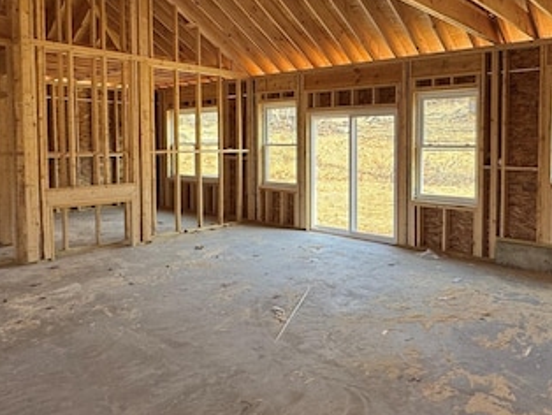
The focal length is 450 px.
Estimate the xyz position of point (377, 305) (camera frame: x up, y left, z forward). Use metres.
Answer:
(-1.00, -1.09, 4.68)

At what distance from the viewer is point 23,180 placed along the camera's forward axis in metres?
7.19

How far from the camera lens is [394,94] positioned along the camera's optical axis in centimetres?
702

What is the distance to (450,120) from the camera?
639 centimetres

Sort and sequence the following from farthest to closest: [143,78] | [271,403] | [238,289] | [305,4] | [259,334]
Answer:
[143,78] > [305,4] > [238,289] > [259,334] > [271,403]

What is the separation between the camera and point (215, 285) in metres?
5.67

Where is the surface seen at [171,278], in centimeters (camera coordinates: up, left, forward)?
(-84, 118, 610)

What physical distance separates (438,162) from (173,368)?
15.5 ft

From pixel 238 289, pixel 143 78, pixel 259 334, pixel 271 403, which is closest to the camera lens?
pixel 271 403

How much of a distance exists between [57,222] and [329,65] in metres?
7.38

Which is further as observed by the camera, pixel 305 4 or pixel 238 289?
pixel 305 4

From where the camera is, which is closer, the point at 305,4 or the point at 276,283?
the point at 276,283

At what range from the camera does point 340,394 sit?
3.10 m

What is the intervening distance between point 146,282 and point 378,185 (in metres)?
3.79

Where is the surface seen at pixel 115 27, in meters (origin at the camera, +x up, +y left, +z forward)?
(3.32, 2.79, 8.78)

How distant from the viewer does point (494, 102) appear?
575 centimetres

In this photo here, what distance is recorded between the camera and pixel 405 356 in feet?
11.6

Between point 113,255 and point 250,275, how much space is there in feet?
8.27

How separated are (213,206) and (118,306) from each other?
5.79 m

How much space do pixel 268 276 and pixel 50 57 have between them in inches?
208

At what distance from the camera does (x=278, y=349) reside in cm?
386

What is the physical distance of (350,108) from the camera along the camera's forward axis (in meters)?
7.69

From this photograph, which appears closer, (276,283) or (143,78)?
(276,283)
